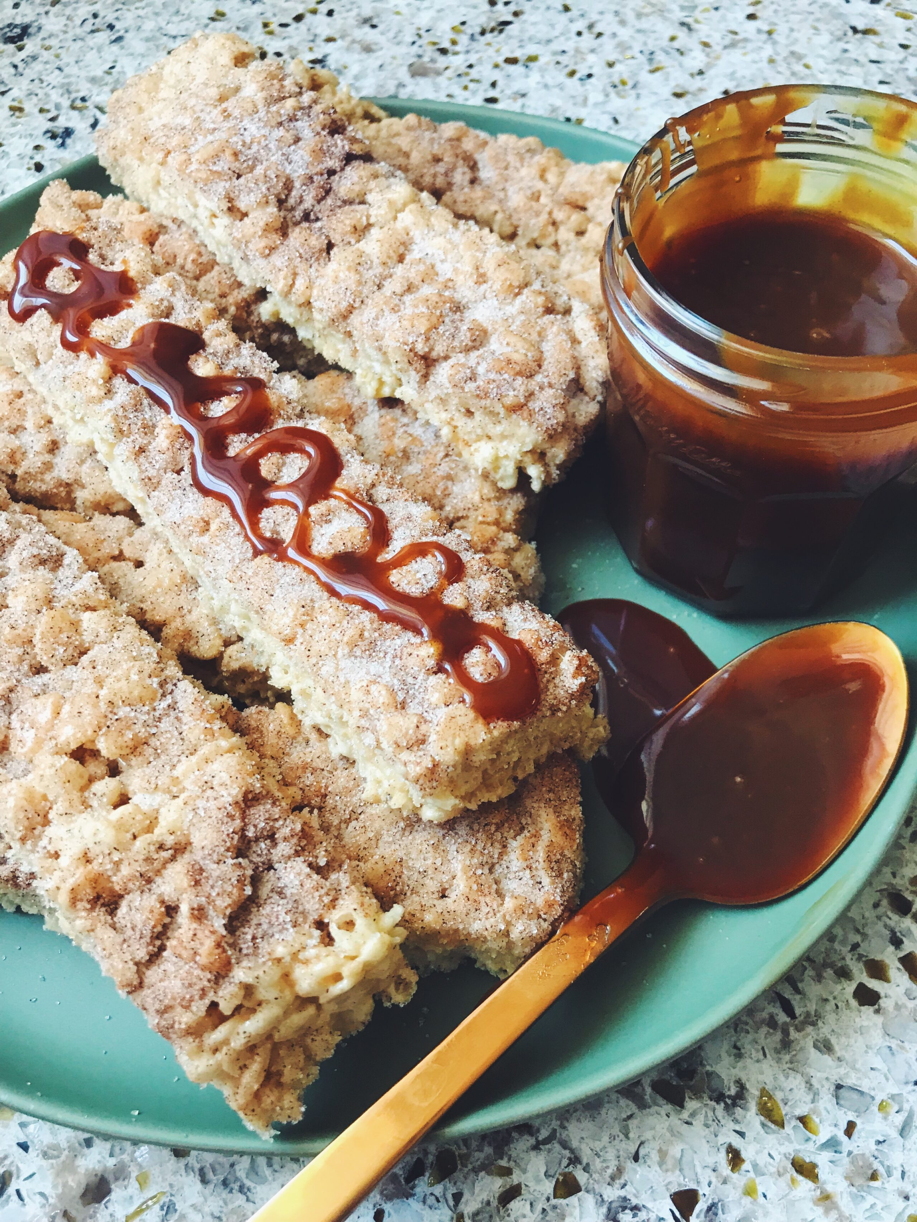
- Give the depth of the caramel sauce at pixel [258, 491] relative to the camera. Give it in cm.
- About 25.9 cm from the camera.
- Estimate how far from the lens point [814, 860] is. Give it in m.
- 0.245 m.
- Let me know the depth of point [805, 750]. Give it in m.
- The depth is 0.253 m.
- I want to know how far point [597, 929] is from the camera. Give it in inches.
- Roughly 9.5 in.
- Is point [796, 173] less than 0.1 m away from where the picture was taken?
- no
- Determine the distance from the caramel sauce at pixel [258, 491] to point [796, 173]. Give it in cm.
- Best guess: 11.6 cm.
